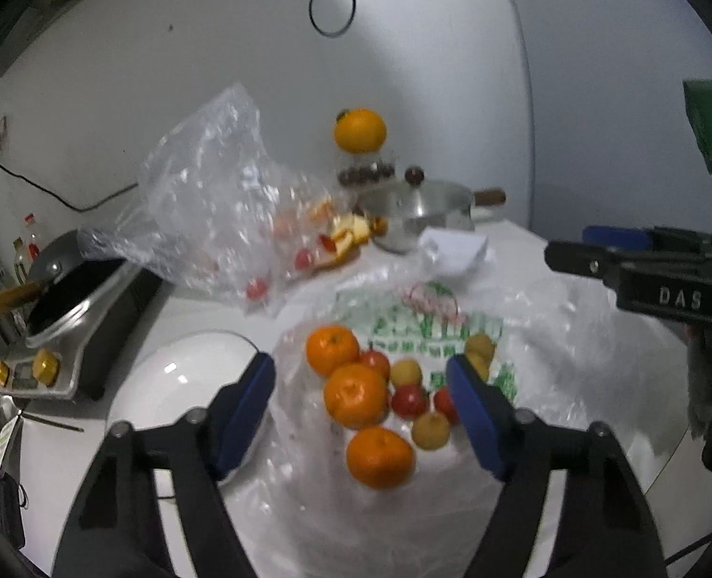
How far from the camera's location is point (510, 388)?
0.190 m

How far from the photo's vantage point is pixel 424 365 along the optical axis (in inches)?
9.06

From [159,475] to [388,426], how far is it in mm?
188

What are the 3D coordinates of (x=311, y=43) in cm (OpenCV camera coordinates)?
(-9.6, -51.5, 43.4)

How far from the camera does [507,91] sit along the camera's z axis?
56.8cm

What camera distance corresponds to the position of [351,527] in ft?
0.420

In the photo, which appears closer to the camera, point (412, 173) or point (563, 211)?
point (412, 173)

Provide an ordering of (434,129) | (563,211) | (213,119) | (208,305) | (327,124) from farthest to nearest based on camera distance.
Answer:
(434,129)
(327,124)
(563,211)
(208,305)
(213,119)

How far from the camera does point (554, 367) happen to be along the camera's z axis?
0.189 meters

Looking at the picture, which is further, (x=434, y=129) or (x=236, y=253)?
(x=434, y=129)

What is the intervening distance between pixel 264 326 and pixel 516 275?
11.86 inches

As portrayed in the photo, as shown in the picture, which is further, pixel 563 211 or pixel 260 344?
pixel 563 211

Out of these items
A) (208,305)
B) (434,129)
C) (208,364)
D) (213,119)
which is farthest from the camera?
(434,129)

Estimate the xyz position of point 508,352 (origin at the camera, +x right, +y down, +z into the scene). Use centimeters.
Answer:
(13.1, 5.5, 22.0)

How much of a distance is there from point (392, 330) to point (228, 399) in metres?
0.203

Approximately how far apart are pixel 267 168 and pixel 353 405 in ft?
1.009

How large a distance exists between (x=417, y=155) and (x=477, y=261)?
446 mm

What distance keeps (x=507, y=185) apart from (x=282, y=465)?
0.851m

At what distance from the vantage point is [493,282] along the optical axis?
11.83 inches

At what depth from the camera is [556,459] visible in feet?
0.182

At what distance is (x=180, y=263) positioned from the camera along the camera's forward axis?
0.349 m

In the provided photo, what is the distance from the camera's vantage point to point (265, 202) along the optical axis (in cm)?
34.0

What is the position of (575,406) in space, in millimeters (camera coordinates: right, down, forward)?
(163, 88, 155)
